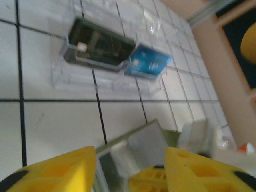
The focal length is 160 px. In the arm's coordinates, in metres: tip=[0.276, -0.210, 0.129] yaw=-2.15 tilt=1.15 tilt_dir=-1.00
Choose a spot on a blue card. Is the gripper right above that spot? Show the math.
Blue card: at (148, 64)
Going straight down, the gripper lands at: (54, 168)
Error right in the picture ≈ 0.100 m
Error up in the picture ≈ 0.167 m
Picture right, in the arm's axes = (cos(yaw), sin(yaw)) = (cos(-2.15), sin(-2.15)) = (-0.547, -0.837)
Picture up, in the arm's axes = (-sin(yaw), cos(yaw)) = (0.837, -0.547)
Move = error right * picture right + error up * picture up = 0.100 * (-0.547, -0.837) + 0.167 * (0.837, -0.547) = (0.085, -0.175) m
New position = tip + move = (0.276, -0.210) + (0.085, -0.175) = (0.361, -0.385) m
Distance to move = sqrt(0.085^2 + (-0.175)^2) = 0.195 m
Lined up (within 0.02 m)? 0.195 >= 0.02, so no
